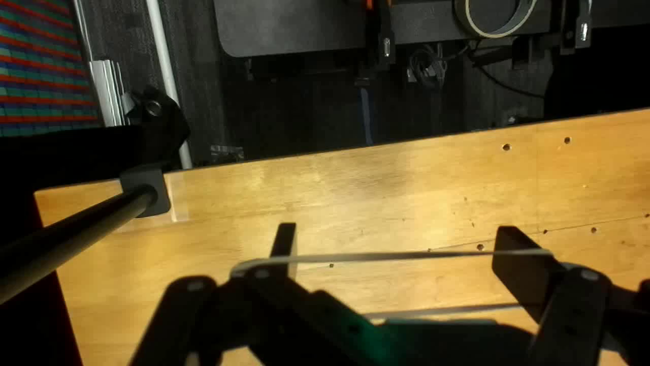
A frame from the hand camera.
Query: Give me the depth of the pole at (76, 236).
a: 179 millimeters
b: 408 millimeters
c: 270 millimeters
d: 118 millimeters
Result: c
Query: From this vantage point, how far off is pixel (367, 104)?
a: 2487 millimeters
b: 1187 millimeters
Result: b
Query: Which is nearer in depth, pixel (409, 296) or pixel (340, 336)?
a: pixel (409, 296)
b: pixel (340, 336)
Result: b
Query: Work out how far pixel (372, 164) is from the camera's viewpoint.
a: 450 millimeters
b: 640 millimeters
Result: a
